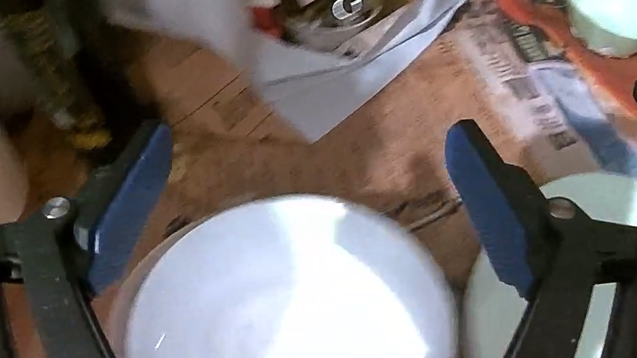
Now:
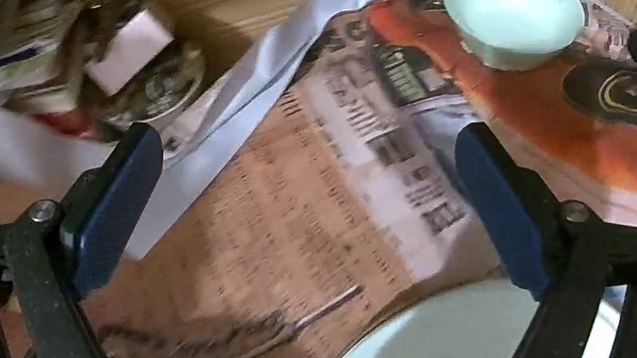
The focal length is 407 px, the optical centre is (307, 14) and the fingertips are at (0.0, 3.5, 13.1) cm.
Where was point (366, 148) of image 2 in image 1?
[503, 86]
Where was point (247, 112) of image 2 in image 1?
[410, 44]
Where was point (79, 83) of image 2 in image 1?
out of view
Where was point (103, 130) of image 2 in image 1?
[282, 35]
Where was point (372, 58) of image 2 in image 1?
[504, 26]
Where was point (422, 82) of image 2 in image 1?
[543, 49]
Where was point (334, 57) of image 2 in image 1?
[472, 22]
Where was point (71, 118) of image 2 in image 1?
[264, 16]
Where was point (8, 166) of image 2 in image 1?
[211, 37]
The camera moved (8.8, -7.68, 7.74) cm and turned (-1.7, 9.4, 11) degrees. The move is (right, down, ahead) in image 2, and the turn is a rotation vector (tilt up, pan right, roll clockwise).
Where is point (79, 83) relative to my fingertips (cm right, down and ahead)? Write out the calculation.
In image 1: out of view, so can't triangulate
Depth by eye ~ 26.8 cm
Right of the camera ~ -17.1 cm
Down from the camera ~ 5.2 cm
From the fingertips = (right, down, depth) - fingertips = (-17.1, 5.2, 26.8) - (0.0, 3.5, 13.1) = (-17.1, 1.7, 13.7) cm
Between the fingers? no
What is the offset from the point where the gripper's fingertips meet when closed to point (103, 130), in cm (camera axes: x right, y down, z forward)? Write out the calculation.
In image 1: (282, 35)
Lens distortion: too large to triangulate
Depth by eye ~ 28.7 cm
Right of the camera ~ -16.4 cm
Down from the camera ~ 9.2 cm
From the fingertips = (right, down, depth) - fingertips = (-16.4, 9.2, 28.7) - (0.0, 3.5, 13.1) = (-16.4, 5.7, 15.6) cm
Between the fingers? no
